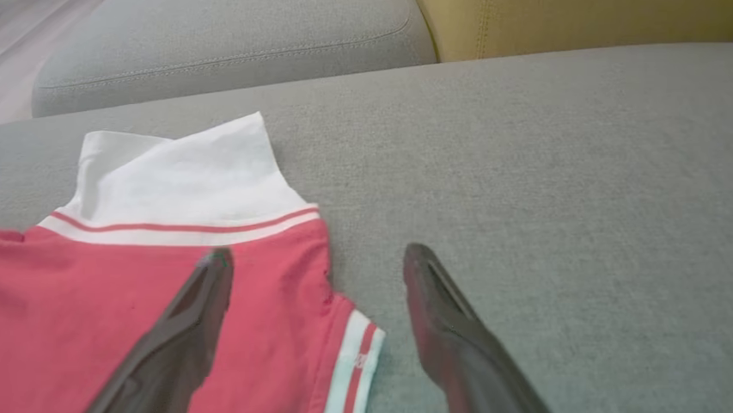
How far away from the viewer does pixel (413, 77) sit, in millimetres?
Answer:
approx. 354 mm
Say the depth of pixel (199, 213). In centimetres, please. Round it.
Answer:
approx. 22 cm
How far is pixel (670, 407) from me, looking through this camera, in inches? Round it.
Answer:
approx. 6 in
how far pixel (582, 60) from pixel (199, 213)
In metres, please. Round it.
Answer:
approx. 0.32 m
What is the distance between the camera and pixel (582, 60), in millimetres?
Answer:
approx. 359 mm
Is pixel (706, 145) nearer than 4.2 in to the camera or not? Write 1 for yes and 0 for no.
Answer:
0
